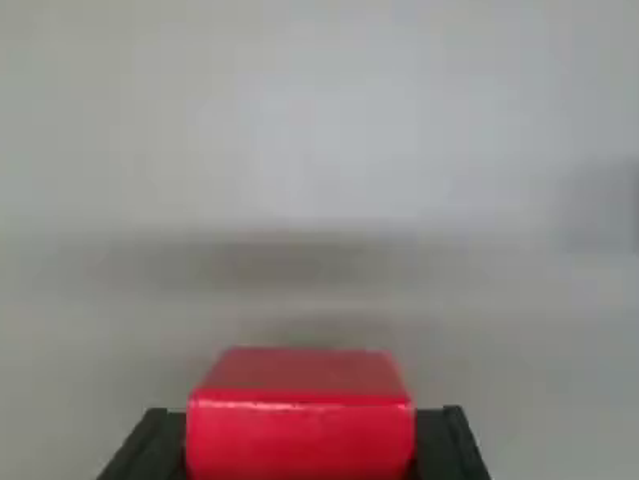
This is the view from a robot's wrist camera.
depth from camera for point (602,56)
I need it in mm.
Somewhere near 313 millimetres.
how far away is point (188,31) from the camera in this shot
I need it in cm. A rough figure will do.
I'd estimate 31 centimetres.
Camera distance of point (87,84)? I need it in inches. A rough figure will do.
Approximately 12 inches.
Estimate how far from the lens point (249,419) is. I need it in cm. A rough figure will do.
That's 12 centimetres.
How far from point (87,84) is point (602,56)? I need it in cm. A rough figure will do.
About 26 centimetres.
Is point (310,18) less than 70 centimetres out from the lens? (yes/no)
yes
